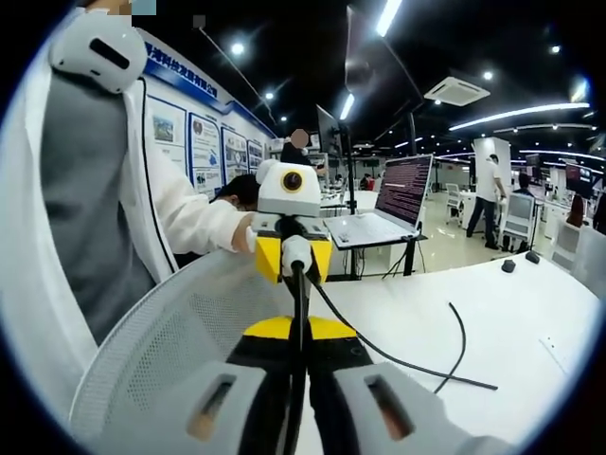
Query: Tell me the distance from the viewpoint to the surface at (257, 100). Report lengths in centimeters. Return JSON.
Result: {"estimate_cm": 308.0}
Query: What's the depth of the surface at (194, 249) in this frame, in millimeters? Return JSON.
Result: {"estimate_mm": 324}
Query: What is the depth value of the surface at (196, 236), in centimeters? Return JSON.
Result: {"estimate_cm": 31.5}
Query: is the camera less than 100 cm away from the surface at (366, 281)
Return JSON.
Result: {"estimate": true}
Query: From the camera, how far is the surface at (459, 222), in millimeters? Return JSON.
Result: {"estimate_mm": 3422}
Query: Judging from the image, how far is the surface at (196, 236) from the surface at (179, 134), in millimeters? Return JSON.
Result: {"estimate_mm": 1839}
